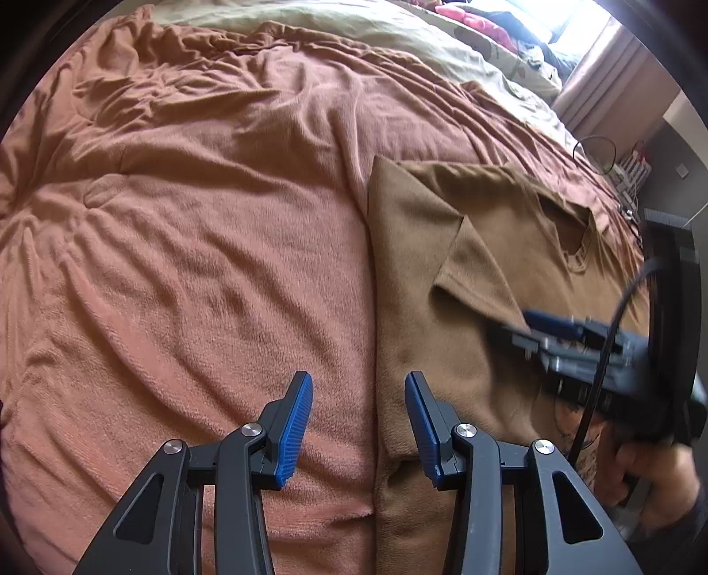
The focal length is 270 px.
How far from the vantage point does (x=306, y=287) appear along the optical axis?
0.16 meters

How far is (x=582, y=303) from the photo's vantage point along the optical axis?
0.24 metres

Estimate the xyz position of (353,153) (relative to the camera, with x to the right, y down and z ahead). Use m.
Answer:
(-0.002, -0.133, 0.209)

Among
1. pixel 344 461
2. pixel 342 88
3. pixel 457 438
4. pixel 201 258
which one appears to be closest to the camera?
pixel 457 438

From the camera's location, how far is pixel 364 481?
4.72 inches

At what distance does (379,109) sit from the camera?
250mm

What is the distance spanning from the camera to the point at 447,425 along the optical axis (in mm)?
74

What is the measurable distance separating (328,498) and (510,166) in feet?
1.17

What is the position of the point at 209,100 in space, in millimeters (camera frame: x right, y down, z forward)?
(-149, -212, 187)

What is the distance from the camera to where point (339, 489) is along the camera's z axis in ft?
0.38

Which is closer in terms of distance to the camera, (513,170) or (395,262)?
(395,262)

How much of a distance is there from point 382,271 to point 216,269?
0.10m

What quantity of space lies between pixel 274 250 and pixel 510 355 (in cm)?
17.8

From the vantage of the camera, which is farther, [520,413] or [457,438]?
[520,413]

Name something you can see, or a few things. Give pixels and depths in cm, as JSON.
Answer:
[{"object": "rumpled pink blanket", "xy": [199, 221], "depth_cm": 16.3}]

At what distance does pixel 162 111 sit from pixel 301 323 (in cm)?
28.4

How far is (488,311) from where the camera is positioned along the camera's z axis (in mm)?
173

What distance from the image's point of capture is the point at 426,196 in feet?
0.68
